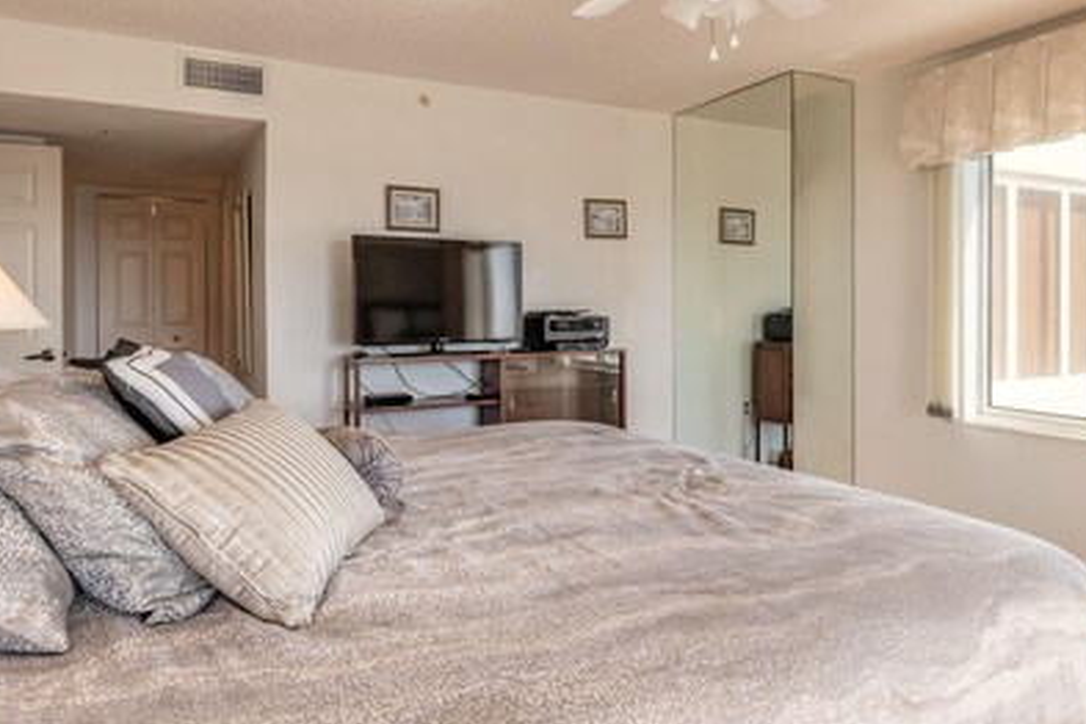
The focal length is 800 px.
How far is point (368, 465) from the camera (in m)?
1.664
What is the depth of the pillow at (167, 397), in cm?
135.7
